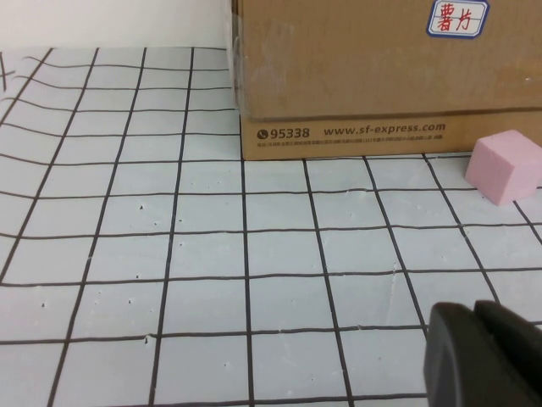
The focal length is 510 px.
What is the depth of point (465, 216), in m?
0.353
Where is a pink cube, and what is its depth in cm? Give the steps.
Position in the image: (505, 165)
Edges: (475, 147), (536, 187)
Apparent size = √((536 - 475)² + (187 - 147)²) = 73 px
Real size ≈ 5.0 cm
Depth = focal length · real size / apparent size = 510 · 5.0 / 73 = 34.9 cm
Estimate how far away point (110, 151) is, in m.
0.404
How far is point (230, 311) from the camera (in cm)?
28.8
